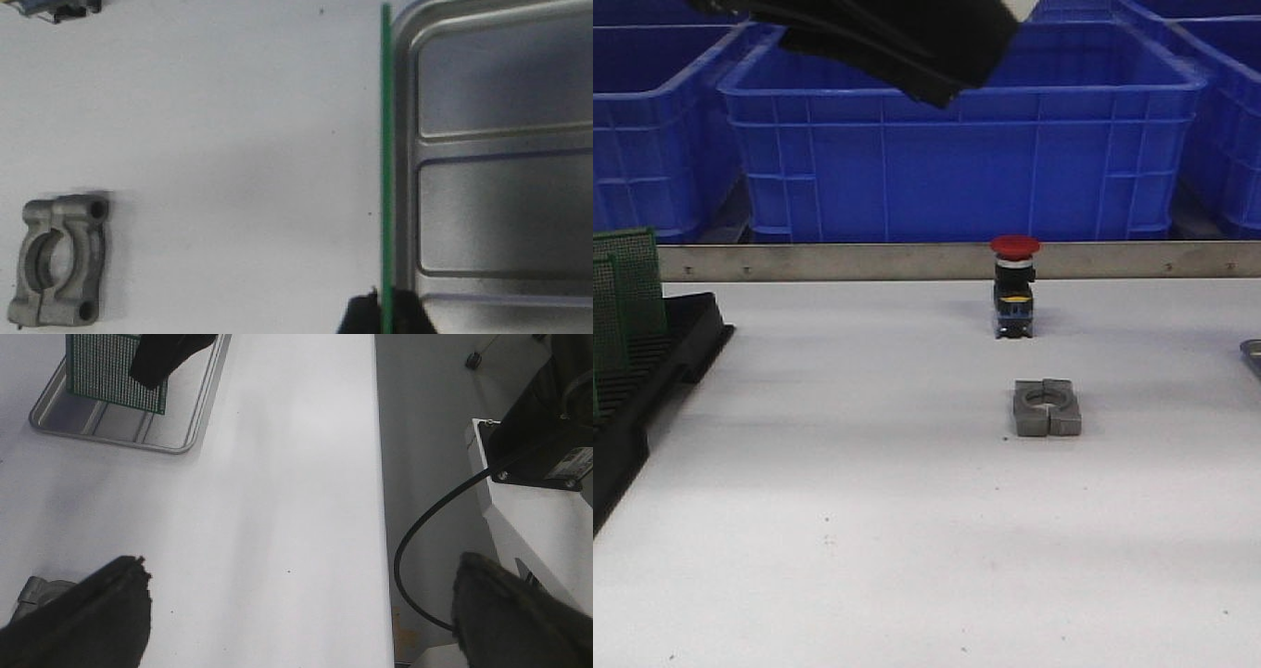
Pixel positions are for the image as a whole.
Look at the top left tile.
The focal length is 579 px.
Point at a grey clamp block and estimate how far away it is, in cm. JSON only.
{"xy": [57, 261], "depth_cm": 25.2}
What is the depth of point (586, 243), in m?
0.175
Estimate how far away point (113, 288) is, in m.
0.242
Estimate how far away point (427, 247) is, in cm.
19.3
